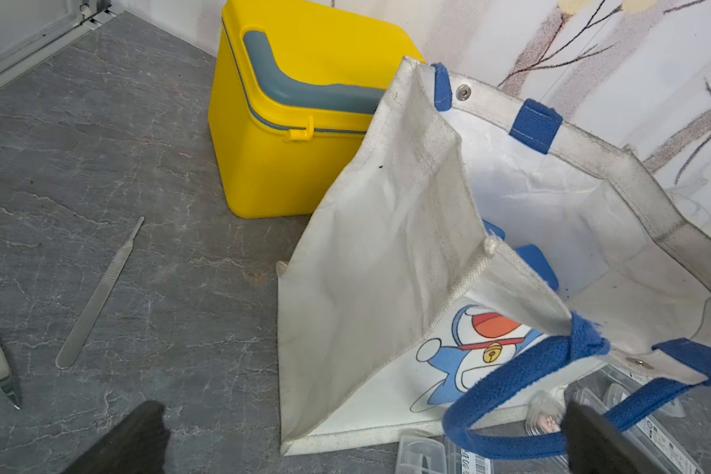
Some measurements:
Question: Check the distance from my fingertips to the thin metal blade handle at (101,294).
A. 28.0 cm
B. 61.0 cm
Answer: A

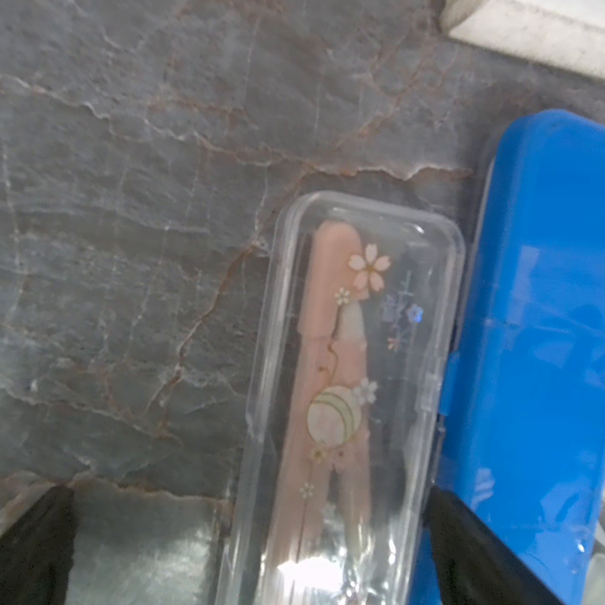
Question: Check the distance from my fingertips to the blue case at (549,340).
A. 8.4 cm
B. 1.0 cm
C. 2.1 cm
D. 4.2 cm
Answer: A

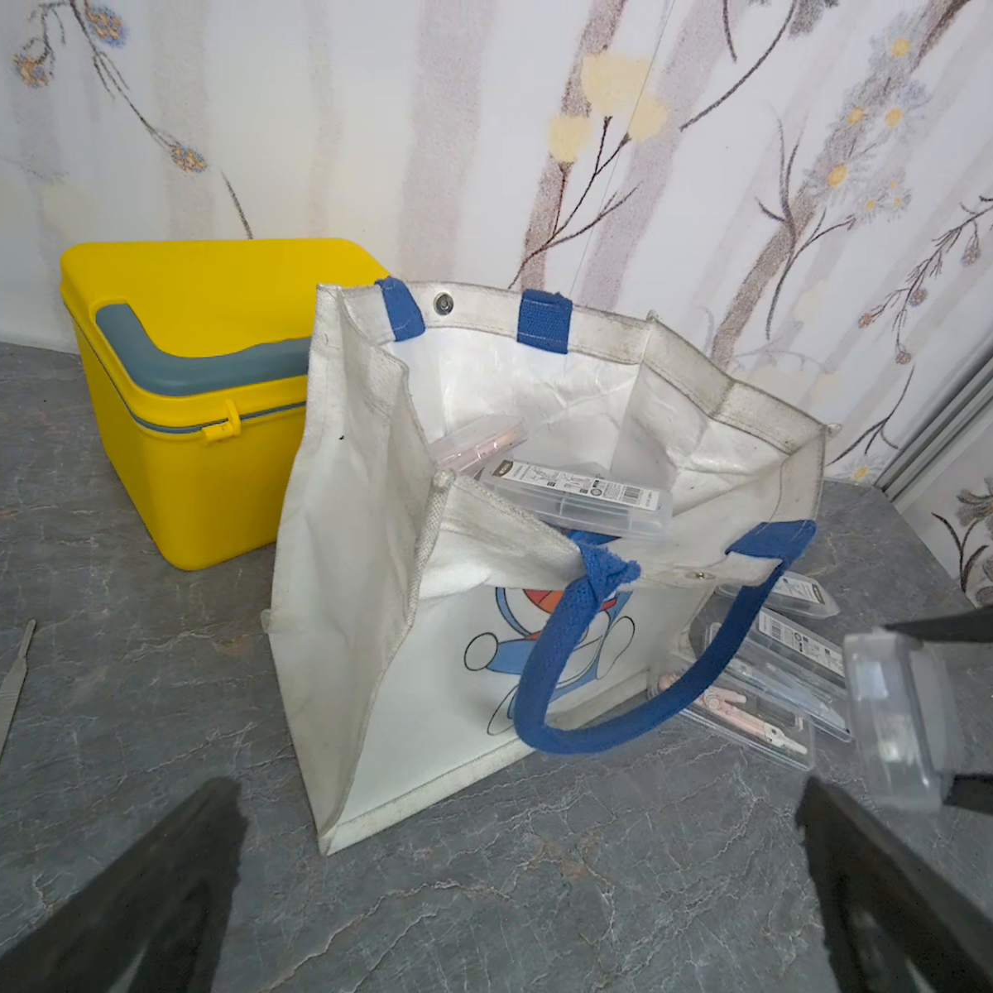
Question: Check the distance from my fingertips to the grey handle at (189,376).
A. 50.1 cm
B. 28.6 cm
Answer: B

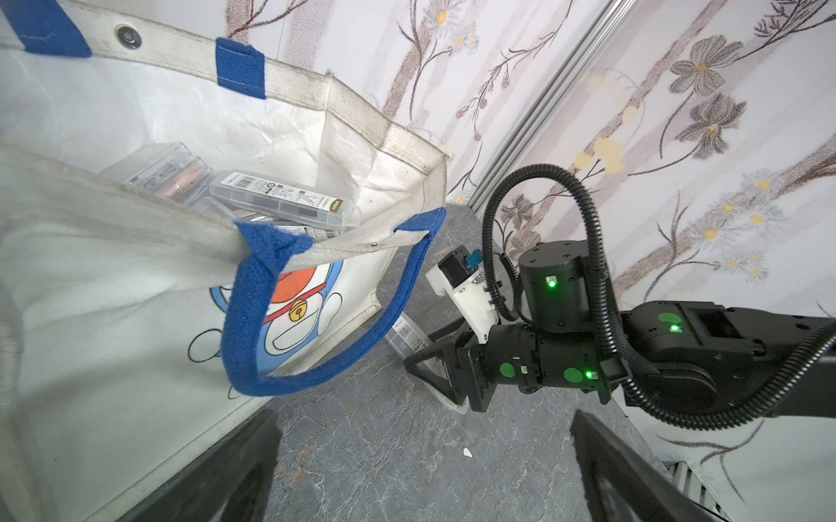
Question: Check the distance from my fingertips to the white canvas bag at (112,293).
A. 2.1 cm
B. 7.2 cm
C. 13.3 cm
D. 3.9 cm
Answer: C

